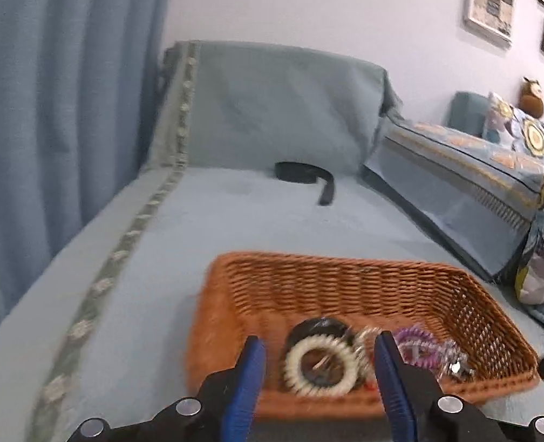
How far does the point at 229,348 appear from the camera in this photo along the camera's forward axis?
26.3 cm

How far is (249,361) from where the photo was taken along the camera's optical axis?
0.100m

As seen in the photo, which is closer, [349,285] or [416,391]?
[416,391]

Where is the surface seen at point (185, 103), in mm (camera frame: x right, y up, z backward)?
(-295, 393, -1042)

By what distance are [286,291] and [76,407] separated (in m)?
0.239

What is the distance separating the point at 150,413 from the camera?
0.715 feet

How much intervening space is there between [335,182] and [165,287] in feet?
2.353

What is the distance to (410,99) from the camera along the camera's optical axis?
4.173ft

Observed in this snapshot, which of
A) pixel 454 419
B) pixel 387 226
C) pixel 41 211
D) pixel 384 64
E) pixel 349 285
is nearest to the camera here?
pixel 454 419

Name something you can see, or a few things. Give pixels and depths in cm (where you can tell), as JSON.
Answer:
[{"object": "orange wicker basket", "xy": [266, 277], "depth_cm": 34.2}, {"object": "purple spiral ring", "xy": [415, 339]}, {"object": "black strap", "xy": [304, 174], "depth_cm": 100.4}, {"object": "cream spiral ring", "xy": [321, 366]}, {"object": "black ring", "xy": [318, 328]}]

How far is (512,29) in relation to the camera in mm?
1112

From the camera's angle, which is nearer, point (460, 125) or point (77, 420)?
point (77, 420)

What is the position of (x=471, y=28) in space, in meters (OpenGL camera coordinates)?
(0.861, 0.931, -1.143)

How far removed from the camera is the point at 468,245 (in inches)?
22.14

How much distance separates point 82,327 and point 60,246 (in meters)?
0.381

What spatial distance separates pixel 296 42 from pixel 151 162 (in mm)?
694

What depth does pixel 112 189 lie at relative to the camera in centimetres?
81.2

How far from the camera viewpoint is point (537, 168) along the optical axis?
1.744ft
